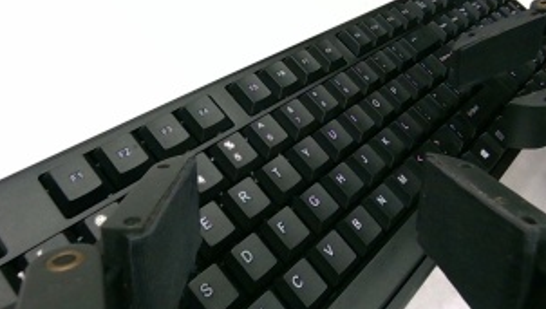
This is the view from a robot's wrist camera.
Operator: What's the z-distance of the surface at [461, 188] from the camera? No need to be exact.
Robot: about 8 centimeters
Operator: Looking at this photo, is the surface at [42, 15] farther from the camera than the surface at [2, 87]?
Robot: yes
Operator: Checking: how far is the surface at [161, 114] from my camera right now? No need to be exact.
Robot: about 16 centimeters
Operator: depth of the surface at [244, 172]
No need to be exact.
Robot: about 16 centimeters
Operator: Could you check if the surface at [197, 150] is closer to the camera than 30 centimeters?
Robot: yes
Operator: Along the viewing direction, how far away is the surface at [246, 98]? No need to be exact.
Robot: about 18 centimeters
